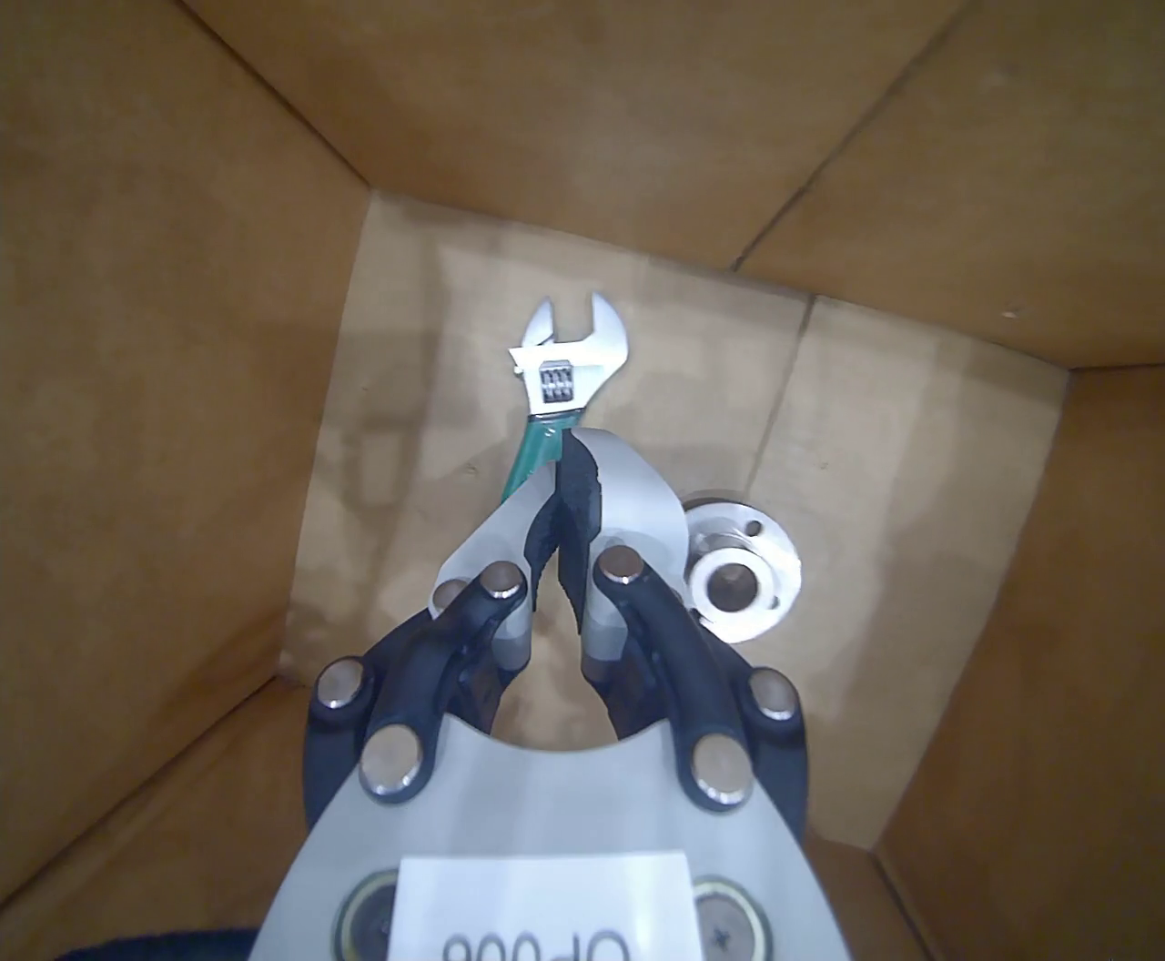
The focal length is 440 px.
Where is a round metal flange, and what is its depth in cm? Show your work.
Pixel: (742, 559)
Opposite edges: (742, 504), (745, 640)
Span in the image = √((745 - 742)² + (640 - 504)²) = 136 px
Real span ≈ 5.0 cm
Distance = focal length · real span / span in the image = 440 · 5.0 / 136 = 16.2 cm
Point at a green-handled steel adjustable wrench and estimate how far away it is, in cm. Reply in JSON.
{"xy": [560, 375], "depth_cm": 16.5}
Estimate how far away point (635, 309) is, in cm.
16.5
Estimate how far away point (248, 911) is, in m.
0.11
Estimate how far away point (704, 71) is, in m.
0.07
